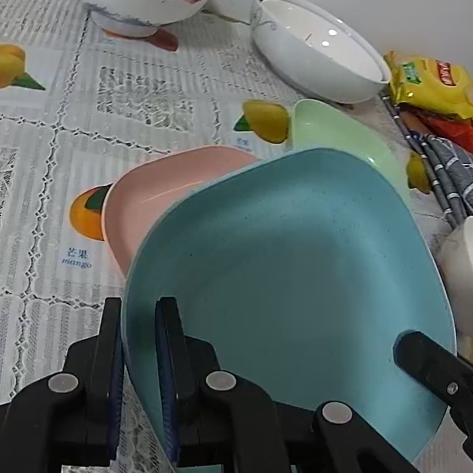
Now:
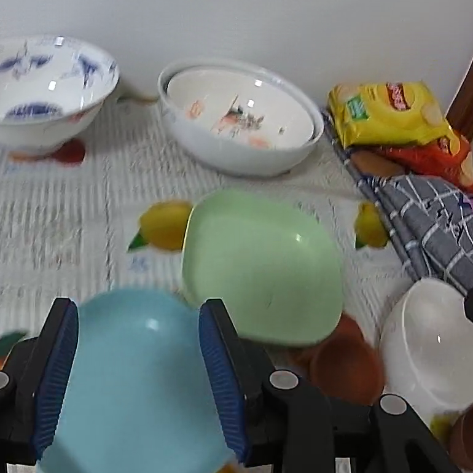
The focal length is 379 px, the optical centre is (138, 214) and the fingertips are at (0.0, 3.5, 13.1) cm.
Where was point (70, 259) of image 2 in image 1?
[179, 125]
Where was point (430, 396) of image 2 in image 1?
out of view
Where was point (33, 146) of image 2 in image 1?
[138, 21]
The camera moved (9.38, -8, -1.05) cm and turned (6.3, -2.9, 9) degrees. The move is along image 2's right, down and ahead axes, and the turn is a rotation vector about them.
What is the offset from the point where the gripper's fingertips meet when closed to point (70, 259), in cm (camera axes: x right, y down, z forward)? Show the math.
Same point in image 1: (179, 125)
Lens distortion: small
Corrected for the turn = (179, 125) rotated by (-6.3, 2.9, -9) degrees = (186, 161)
Shift in x = 186 - 70 = 116 px
Pixels from centre = 186 - 138 = 48 px
Depth = (focal length * move right - pixels from centre * move ahead) / shift = (379 * 9.38 - 48 * (-1.05)) / 116 = (3555.02 - (-50.4)) / 116 = 3605.42 / 116 = 31.1 cm
Right of the camera = (x - centre x) * depth / focal length = (70 - 138) * 31.1 / 379 = -5.6 cm
Down from the camera = (y - centre y) * depth / focal length = (259 - 214) * 31.1 / 379 = 3.7 cm
From the fingertips = (right, down, depth) - fingertips = (-5.6, 3.7, 31.1) - (0.0, 3.5, 13.1) = (-5.6, 0.2, 18.0) cm
Between the fingers? no
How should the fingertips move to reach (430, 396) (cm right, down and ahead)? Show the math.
Same point in image 1: out of view, so can't triangulate
Estimated depth ≈ 18.9 cm
Right of the camera ≈ 21.3 cm
Down from the camera ≈ 13.3 cm
From the fingertips = (right, down, depth) - fingertips = (21.3, 13.3, 18.9) - (0.0, 3.5, 13.1) = (21.3, 9.8, 5.8) cm
Between the fingers? no
